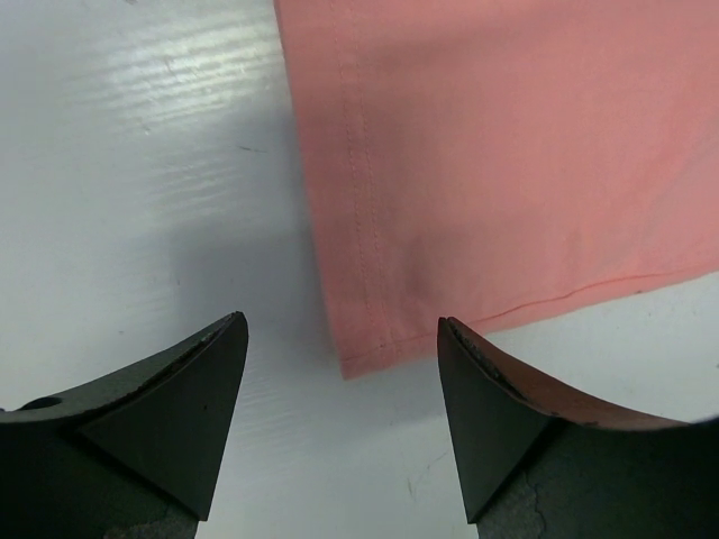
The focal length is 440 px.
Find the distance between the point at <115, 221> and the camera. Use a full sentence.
The distance between the camera and the point at <115, 221> comes out to 6.1 in.

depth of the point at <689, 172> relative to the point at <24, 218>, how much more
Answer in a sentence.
Compared with the point at <24, 218>, the point at <689, 172> is farther from the lens by 1.8 in.

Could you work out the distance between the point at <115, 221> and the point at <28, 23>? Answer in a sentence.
The point at <115, 221> and the point at <28, 23> are 2.5 in apart.

